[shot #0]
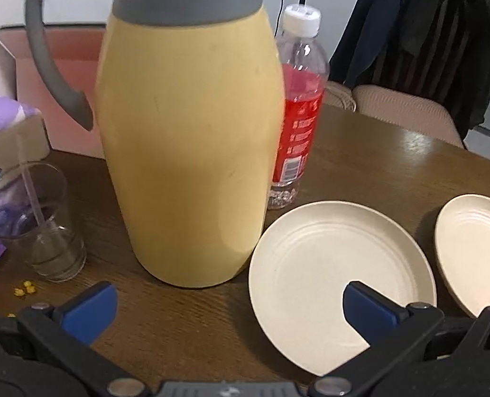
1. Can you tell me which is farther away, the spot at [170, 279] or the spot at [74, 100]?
The spot at [170, 279]
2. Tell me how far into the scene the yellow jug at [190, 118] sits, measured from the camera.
8 inches
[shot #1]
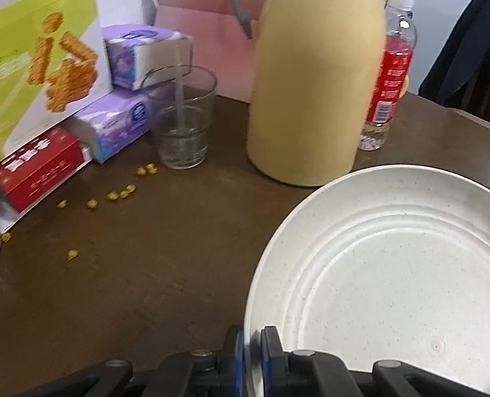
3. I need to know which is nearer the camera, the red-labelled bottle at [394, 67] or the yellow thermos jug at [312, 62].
The yellow thermos jug
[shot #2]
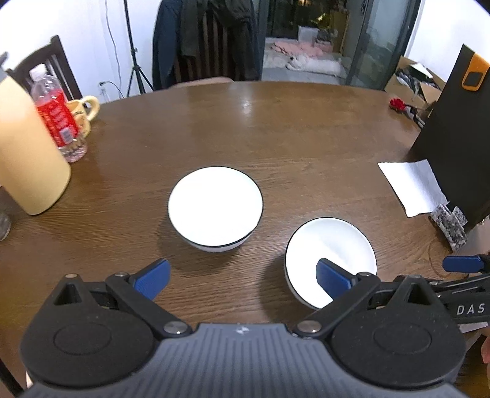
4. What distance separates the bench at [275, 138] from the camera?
17 inches
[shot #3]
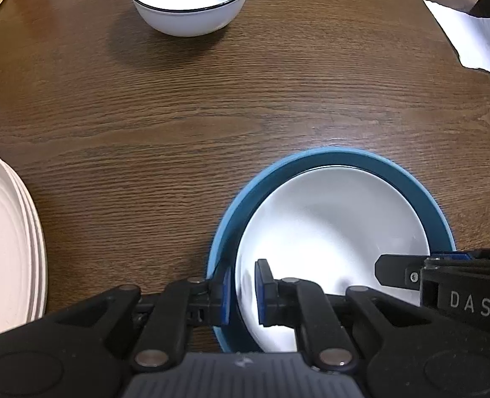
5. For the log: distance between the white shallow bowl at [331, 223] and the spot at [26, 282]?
9 inches
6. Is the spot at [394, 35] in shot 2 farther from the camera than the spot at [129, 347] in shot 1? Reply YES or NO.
YES
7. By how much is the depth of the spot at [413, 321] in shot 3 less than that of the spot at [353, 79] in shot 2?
80 inches
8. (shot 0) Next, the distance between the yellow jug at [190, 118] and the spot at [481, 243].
16 inches
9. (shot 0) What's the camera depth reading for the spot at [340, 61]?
44 inches
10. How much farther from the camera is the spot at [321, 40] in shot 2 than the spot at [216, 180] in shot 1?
97 inches
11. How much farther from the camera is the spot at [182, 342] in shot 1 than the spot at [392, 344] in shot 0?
10 inches
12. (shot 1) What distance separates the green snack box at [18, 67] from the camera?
14 inches
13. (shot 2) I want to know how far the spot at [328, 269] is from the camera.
5 inches
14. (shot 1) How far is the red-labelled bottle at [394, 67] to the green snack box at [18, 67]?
17 inches
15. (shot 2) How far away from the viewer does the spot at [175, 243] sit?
12 inches
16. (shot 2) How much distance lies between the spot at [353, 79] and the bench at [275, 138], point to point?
95 inches
